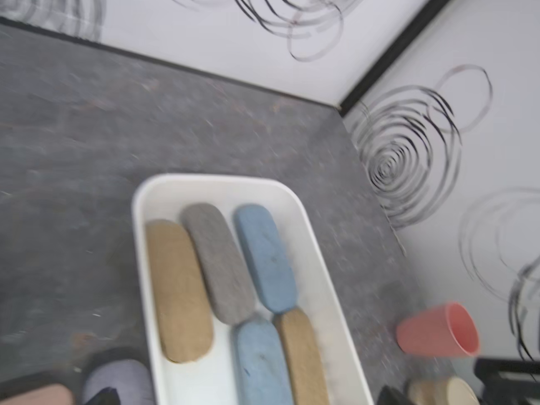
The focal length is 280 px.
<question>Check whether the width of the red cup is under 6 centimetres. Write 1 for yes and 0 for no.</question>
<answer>0</answer>
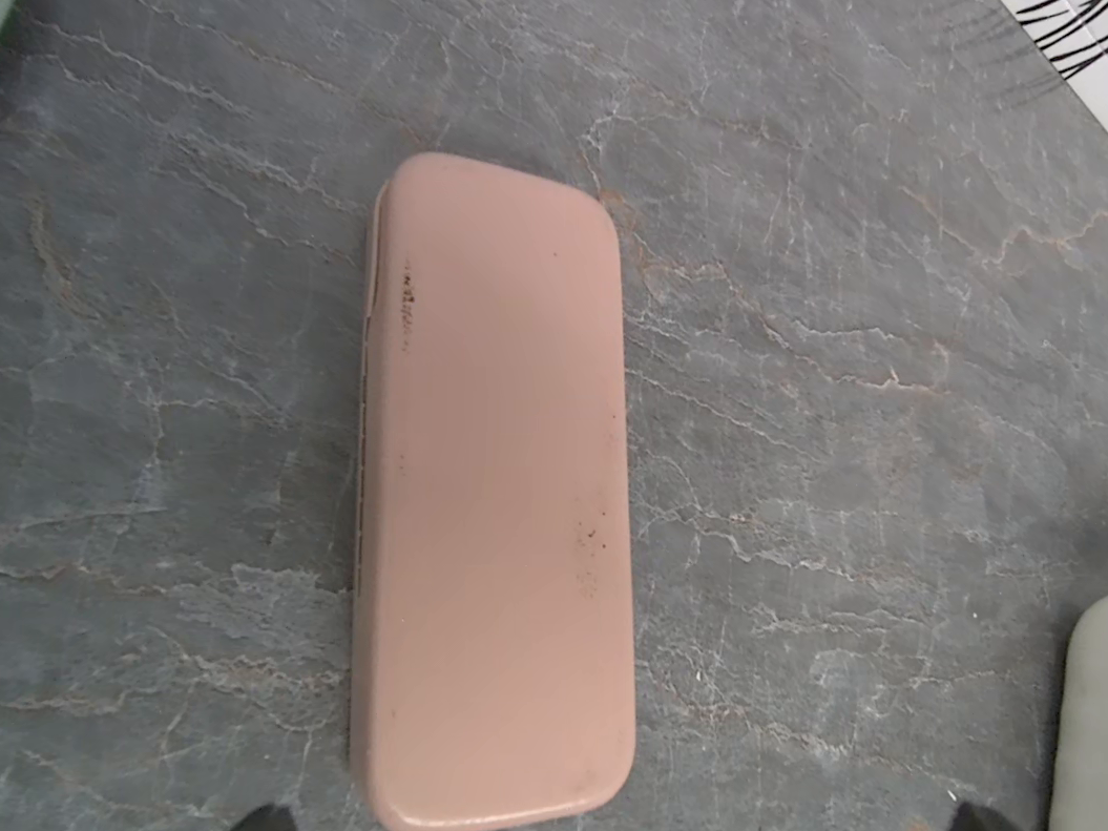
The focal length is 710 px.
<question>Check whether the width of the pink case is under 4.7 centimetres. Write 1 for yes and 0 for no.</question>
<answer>0</answer>
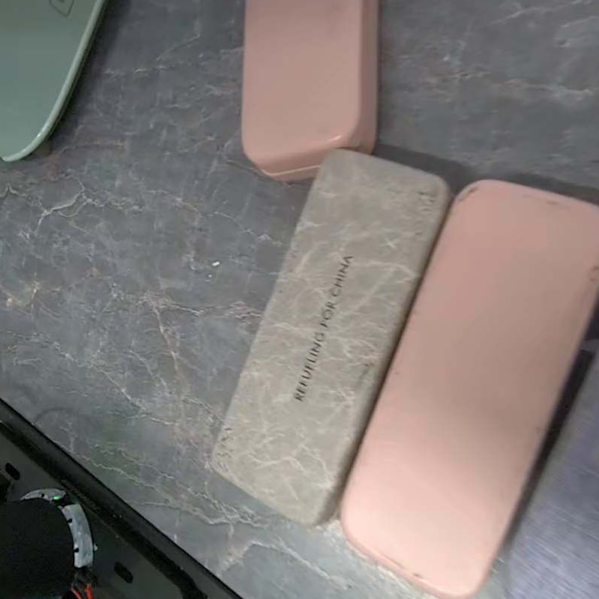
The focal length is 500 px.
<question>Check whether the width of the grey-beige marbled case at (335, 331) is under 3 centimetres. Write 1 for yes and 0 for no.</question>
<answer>0</answer>
